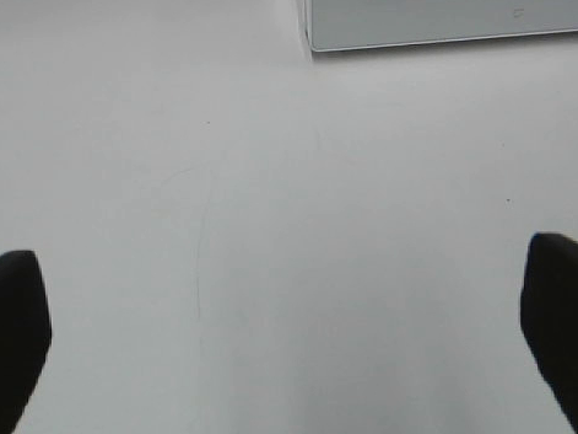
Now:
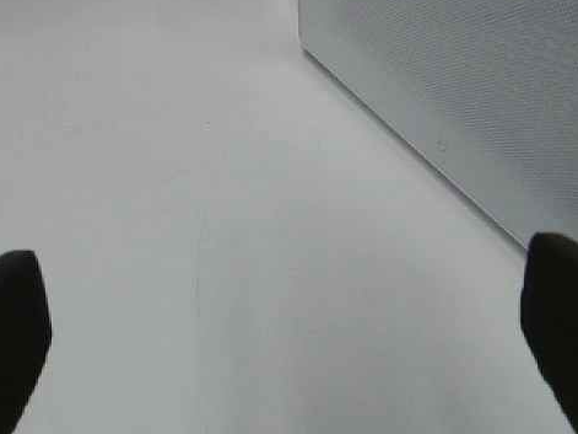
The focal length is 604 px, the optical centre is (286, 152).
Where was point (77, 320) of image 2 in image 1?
[77, 319]
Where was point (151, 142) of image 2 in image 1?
[151, 141]
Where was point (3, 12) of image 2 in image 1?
[2, 12]
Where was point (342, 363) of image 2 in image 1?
[343, 362]
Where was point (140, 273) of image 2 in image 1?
[140, 273]
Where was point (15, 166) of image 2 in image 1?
[14, 166]
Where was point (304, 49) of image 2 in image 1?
[310, 49]
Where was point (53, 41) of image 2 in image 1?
[52, 40]
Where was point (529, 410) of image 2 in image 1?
[530, 409]
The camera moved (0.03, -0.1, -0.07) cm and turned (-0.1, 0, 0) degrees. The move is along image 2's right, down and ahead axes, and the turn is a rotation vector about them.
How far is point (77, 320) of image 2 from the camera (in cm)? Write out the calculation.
Match in image 1: (77, 319)
Lens distortion: small
With the camera's turn undone = (77, 319) rotated by (0.1, 0, 0) degrees = (77, 318)
Shift in y = 318 - 320 = -2 px, too small to triangulate
Depth by eye ≈ 38.7 cm
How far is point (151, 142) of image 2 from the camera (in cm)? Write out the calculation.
Match in image 1: (151, 141)
Lens distortion: small
With the camera's turn undone = (151, 141) rotated by (0.1, 0, 0) degrees = (151, 140)
Shift in y = 140 - 142 = -2 px, too small to triangulate
Depth by eye ≈ 48.6 cm
